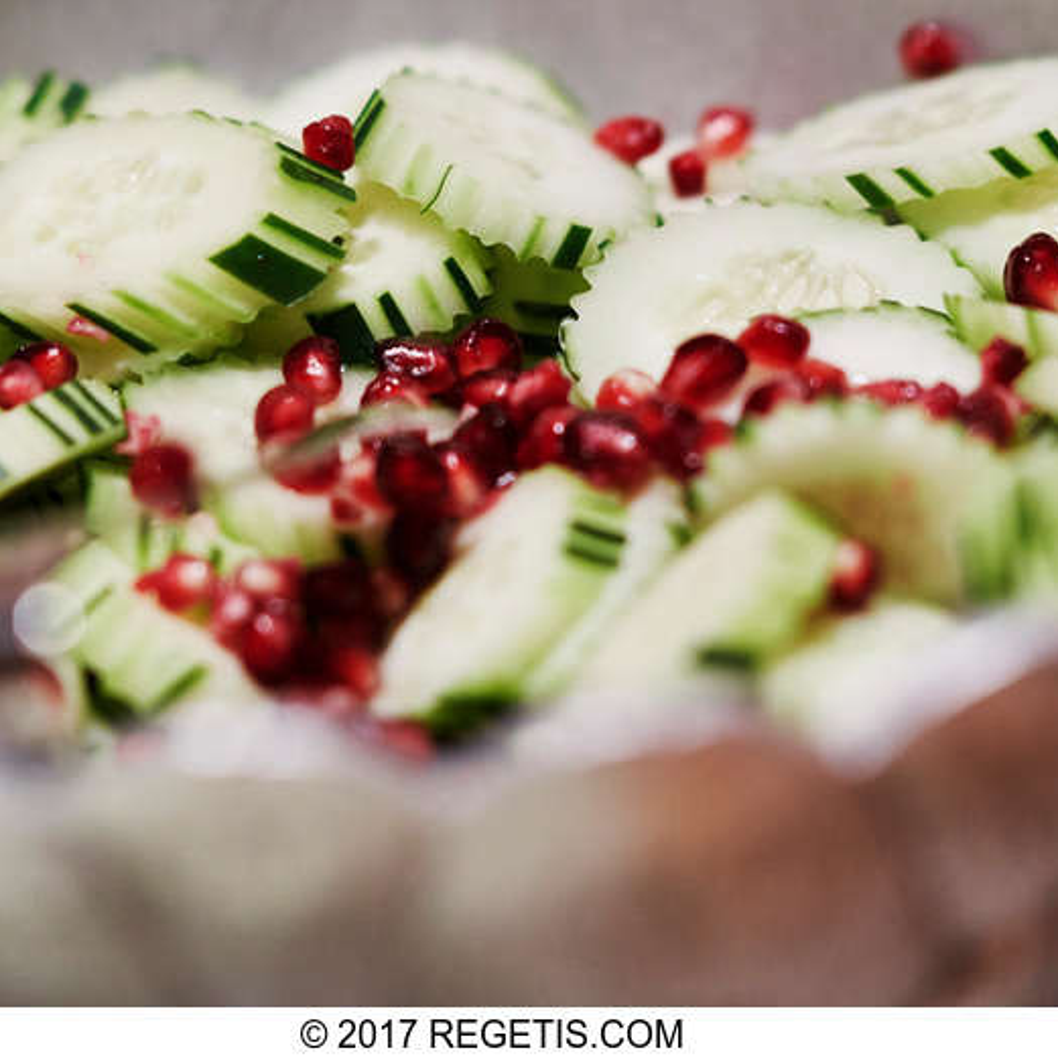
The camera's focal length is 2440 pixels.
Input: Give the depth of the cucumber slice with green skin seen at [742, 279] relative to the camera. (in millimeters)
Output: Approx. 306 millimeters
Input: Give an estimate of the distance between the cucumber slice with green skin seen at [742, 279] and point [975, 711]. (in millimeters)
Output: Approx. 90 millimeters
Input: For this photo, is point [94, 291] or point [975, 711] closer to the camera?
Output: Point [975, 711]
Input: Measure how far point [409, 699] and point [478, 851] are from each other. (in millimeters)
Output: Approx. 26 millimeters
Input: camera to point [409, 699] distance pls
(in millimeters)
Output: Approx. 254 millimeters
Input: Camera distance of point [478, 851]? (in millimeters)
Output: Approx. 232 millimeters
